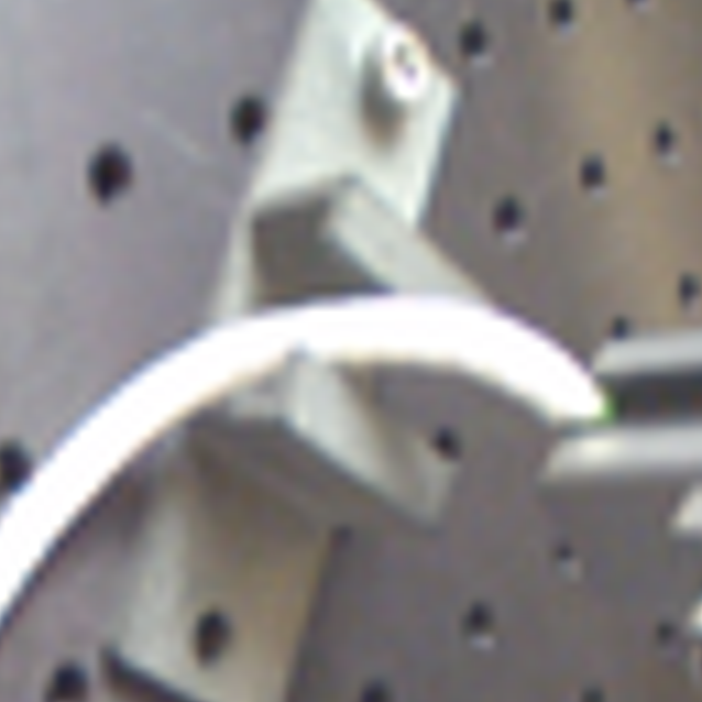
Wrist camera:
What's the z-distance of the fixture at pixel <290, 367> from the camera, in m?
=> around 0.145 m
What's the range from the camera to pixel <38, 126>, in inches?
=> around 6.0 in
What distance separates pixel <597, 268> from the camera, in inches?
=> around 8.6 in
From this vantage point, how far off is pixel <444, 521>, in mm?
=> around 195 mm
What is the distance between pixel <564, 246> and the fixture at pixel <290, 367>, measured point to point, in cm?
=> around 8.5 cm
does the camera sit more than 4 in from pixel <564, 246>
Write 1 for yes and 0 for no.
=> 1
